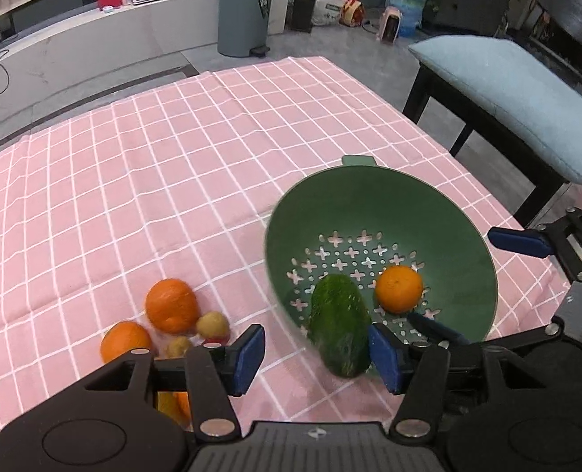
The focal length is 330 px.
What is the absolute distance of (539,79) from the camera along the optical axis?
0.50 meters

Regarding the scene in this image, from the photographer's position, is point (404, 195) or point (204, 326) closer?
point (204, 326)

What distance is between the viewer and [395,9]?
159.3 centimetres

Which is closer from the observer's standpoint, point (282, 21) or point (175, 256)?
point (175, 256)

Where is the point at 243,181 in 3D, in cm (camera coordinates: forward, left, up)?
(36.6, 5.3, 6.0)

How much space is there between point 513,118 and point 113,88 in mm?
1421

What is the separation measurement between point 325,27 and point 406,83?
2.345 feet

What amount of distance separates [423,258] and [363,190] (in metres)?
0.09

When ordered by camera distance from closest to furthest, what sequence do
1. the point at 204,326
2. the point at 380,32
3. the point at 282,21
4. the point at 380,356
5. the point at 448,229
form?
the point at 380,356
the point at 204,326
the point at 448,229
the point at 282,21
the point at 380,32

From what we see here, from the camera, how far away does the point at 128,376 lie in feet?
0.28

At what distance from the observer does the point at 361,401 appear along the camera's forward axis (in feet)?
0.80

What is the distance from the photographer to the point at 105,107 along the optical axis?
44.1 centimetres

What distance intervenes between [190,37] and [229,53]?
0.22m

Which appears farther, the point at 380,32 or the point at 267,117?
the point at 380,32

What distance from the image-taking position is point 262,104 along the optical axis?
46.3 centimetres

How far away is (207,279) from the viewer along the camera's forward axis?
29.3 cm

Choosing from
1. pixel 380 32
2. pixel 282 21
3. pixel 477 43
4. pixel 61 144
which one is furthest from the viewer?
pixel 380 32

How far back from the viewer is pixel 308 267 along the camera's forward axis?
0.30 m

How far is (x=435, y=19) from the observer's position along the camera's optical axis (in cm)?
186.4

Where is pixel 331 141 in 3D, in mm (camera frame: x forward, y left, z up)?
(427, -52, 126)

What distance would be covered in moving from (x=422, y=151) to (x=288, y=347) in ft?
1.11

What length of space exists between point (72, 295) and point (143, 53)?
4.760 feet

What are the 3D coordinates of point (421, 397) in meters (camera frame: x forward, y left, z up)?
(0.068, -0.030, -0.038)
